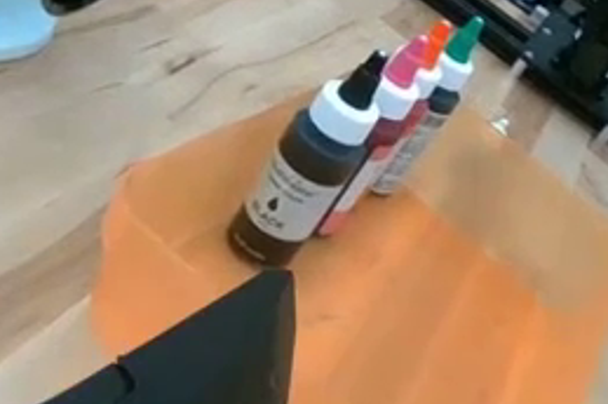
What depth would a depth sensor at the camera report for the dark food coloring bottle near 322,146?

About 13.1 in

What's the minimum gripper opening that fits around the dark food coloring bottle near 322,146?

About 1.3 in

